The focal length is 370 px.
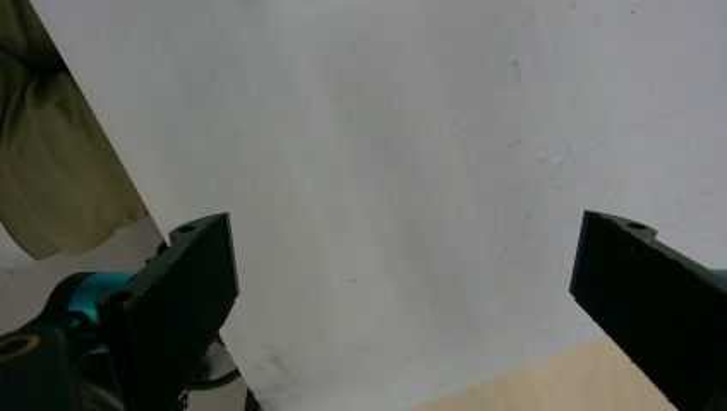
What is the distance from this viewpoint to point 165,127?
0.724 ft

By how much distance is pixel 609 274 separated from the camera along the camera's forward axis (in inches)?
3.39

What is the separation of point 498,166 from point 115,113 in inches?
9.02

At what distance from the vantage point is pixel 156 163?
22.5 centimetres

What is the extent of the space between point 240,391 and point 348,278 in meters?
0.827

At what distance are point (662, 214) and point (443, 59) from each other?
16.4 cm

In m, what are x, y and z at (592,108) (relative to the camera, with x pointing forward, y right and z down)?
(0.214, 0.132, -0.056)

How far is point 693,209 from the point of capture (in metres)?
0.224

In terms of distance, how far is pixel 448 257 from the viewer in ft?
0.764

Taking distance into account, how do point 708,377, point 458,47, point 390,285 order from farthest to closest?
point 390,285, point 458,47, point 708,377

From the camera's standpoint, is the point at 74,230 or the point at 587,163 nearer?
the point at 587,163

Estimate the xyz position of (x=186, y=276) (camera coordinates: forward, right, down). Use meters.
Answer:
(0.078, -0.037, 0.015)

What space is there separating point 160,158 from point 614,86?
0.269 m

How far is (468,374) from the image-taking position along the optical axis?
0.817 ft

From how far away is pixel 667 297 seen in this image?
0.070 m

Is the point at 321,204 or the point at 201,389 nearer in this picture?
the point at 321,204

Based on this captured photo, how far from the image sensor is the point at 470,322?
0.241m

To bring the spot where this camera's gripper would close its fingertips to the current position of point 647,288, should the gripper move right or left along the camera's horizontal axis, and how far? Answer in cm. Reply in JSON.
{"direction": "right", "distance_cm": 4.9}

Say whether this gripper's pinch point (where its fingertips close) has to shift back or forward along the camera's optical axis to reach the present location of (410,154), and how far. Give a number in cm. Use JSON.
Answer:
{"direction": "forward", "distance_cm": 10.8}

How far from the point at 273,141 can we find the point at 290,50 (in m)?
0.052

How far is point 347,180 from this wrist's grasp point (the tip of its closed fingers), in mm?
116

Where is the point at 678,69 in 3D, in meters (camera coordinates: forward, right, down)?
(0.209, 0.178, -0.077)

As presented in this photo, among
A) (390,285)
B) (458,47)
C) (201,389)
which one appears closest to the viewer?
(458,47)

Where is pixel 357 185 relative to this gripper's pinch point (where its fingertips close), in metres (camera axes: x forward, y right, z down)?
(0.113, -0.012, -0.018)

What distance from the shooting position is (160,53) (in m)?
0.213

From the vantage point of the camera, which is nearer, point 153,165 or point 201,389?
point 153,165

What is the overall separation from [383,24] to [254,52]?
2.93 inches
